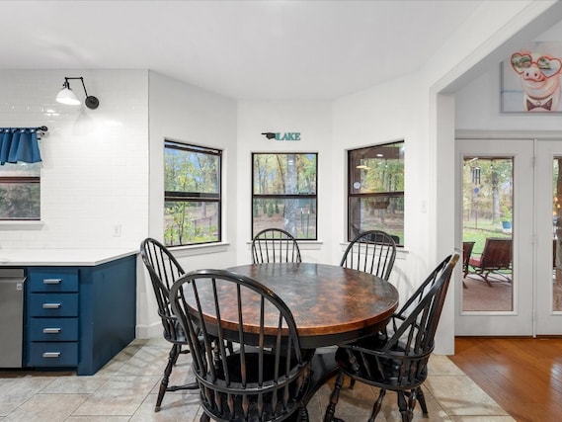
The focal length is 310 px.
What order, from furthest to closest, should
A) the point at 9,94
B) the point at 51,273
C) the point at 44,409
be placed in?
the point at 9,94, the point at 51,273, the point at 44,409

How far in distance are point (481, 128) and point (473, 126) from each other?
82 millimetres

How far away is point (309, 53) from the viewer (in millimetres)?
2727

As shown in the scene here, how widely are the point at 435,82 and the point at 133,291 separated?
3338 millimetres

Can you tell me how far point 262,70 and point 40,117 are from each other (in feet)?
7.26

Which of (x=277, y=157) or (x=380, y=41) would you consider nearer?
(x=380, y=41)

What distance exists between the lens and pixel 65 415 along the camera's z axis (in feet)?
6.01

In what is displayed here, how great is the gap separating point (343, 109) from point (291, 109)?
61cm

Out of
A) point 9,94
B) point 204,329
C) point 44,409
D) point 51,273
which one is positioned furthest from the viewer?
point 9,94

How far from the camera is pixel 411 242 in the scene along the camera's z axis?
3096 millimetres

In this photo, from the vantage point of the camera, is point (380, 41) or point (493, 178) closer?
point (380, 41)

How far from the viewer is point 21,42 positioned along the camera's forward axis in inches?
97.2

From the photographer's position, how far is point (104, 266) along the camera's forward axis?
7.98ft

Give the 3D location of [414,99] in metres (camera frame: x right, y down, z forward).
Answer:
(1.29, -1.08, 3.07)

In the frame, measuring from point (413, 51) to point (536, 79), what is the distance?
135cm

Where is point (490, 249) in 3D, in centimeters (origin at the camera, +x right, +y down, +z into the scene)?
(206, 38, 314)

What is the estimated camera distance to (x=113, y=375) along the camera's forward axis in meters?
2.29

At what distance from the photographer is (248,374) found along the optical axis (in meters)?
1.43

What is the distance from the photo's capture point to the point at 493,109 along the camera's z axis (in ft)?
10.1

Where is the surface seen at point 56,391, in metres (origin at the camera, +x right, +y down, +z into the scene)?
(-1.54, 1.24, 2.07)

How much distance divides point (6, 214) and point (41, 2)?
2.04m

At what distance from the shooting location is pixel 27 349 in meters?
2.25
